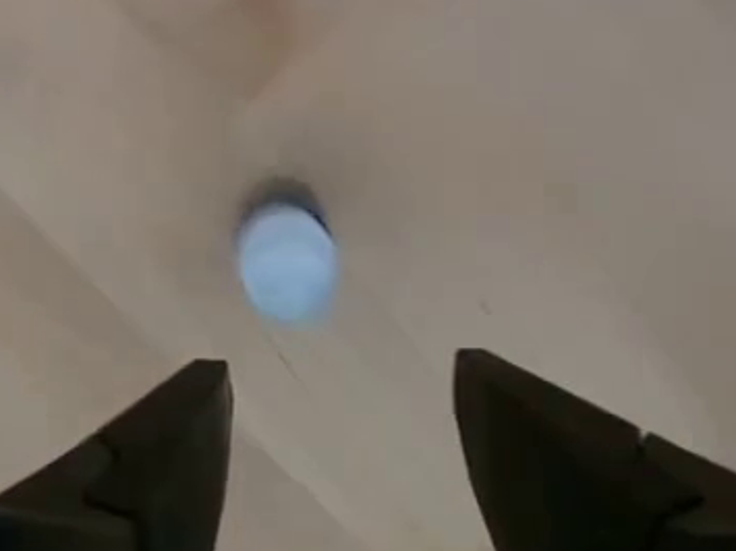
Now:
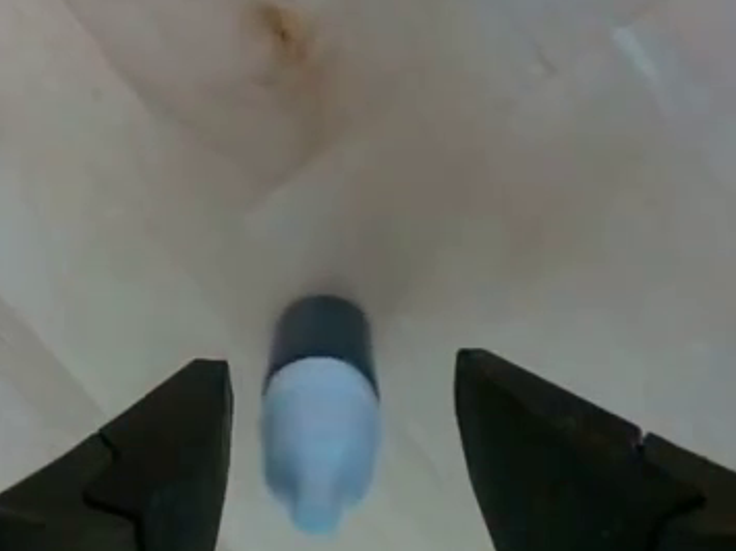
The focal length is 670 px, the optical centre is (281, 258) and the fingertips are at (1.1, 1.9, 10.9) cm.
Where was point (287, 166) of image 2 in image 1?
[259, 77]
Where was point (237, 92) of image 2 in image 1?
[215, 18]
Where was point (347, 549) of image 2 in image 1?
[331, 401]
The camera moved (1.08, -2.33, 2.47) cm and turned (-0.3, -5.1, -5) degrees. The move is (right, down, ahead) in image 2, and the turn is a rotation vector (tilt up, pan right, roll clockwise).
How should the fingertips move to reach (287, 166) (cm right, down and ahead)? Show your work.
Same point in image 1: (259, 77)
Lens distortion: small
Corrected for the turn = (259, 77) rotated by (0.3, 5.1, 5) degrees = (335, 74)
Parallax in y = 74 - 166 = -92 px
Pixels from centre = 74 - 258 = -184 px
Depth = (focal length * move down - pixels from centre * move ahead) / parallax = (670 * (-2.33) - (-184) * 2.47) / (-92) = (-1561.1 - (-454.48)) / (-92) = -1106.62 / (-92) = 12.0 cm
Right of the camera = (x - centre x) * depth / focal length = (287 - 281) * 12.0 / 670 = 0.1 cm
Down from the camera = (y - centre y) * depth / focal length = (166 - 258) * 12.0 / 670 = -1.6 cm
From the fingertips = (right, down, depth) - fingertips = (0.1, -1.6, 12.0) - (1.1, 1.9, 10.9) = (-1.0, -3.5, 1.1) cm
If I closed now, would that point be between the fingertips? no
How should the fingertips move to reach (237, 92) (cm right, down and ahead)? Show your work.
Same point in image 1: (215, 18)
Lens distortion: small
Corrected for the turn = (215, 18) rotated by (0.3, 5.1, 5) degrees = (296, 13)
Parallax in y = 13 - 92 = -79 px
Pixels from centre = 13 - 258 = -245 px
Depth = (focal length * move down - pixels from centre * move ahead) / parallax = (670 * (-2.33) - (-245) * 2.47) / (-79) = (-1561.1 - (-605.15)) / (-79) = -955.95 / (-79) = 12.1 cm
Right of the camera = (x - centre x) * depth / focal length = (237 - 281) * 12.1 / 670 = -0.8 cm
Down from the camera = (y - centre y) * depth / focal length = (92 - 258) * 12.1 / 670 = -3.0 cm
From the fingertips = (right, down, depth) - fingertips = (-0.8, -3.0, 12.1) - (1.1, 1.9, 10.9) = (-1.9, -4.9, 1.2) cm
If I closed now, would that point be between the fingertips? no
